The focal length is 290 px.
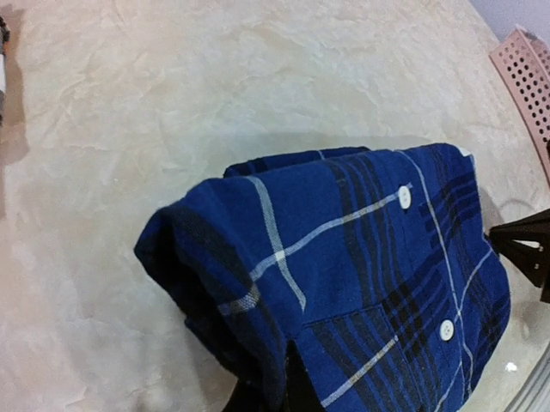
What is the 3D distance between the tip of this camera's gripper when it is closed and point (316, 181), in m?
0.068

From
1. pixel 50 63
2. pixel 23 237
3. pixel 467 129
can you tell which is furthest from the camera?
pixel 467 129

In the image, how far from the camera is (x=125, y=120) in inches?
7.48

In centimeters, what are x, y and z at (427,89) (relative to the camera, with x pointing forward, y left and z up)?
(28.7, -17.7, 12.8)

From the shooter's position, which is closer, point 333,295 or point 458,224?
point 333,295

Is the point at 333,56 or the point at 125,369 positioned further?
the point at 333,56

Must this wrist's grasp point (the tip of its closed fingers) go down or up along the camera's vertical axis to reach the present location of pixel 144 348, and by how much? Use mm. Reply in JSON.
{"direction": "down", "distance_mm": 41}

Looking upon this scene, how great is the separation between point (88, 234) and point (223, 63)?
16.9cm

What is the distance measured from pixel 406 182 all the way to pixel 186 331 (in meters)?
0.163

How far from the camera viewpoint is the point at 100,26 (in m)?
0.202

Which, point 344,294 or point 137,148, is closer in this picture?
point 344,294

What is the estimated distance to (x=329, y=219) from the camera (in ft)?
0.387

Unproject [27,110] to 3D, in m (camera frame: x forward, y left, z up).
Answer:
(0.169, 0.196, 0.073)

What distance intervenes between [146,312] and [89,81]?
181 mm

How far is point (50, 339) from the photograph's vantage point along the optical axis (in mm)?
140

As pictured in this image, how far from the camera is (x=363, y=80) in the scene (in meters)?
0.260

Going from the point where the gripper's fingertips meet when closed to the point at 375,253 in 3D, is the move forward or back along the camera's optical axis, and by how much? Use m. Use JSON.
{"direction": "forward", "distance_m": 0.041}

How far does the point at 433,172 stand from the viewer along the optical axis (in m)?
0.185

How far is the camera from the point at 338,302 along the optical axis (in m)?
0.117

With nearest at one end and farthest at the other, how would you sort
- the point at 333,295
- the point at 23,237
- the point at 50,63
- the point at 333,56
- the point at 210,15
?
the point at 333,295 < the point at 23,237 < the point at 50,63 < the point at 210,15 < the point at 333,56

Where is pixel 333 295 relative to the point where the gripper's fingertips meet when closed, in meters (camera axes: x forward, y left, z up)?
(0.023, -0.025, 0.013)

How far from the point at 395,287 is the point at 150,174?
0.167m

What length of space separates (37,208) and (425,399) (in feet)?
0.895

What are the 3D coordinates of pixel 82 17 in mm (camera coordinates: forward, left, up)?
(199, 181, 175)

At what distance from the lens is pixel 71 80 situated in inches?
7.27

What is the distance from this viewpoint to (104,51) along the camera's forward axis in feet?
0.648

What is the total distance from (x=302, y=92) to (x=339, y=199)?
14.5 cm
